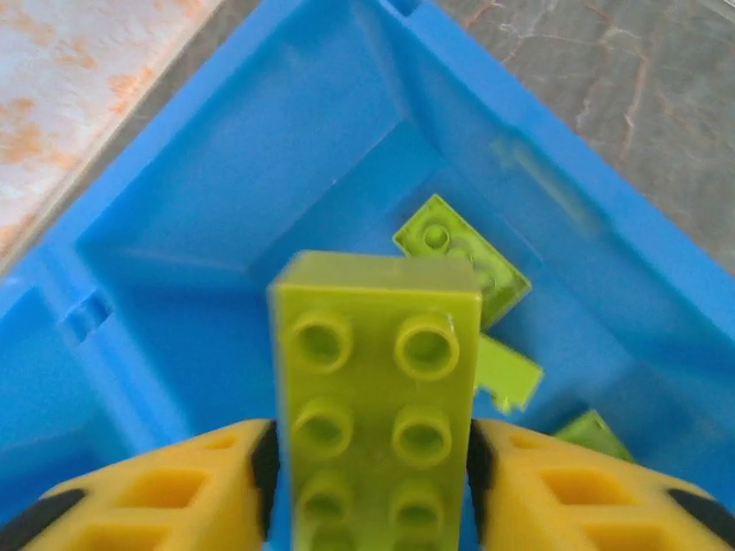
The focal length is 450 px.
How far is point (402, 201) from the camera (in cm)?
24.0
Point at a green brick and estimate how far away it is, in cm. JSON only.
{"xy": [376, 332], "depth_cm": 7.5}
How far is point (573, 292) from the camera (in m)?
0.21
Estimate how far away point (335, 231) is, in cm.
24.8
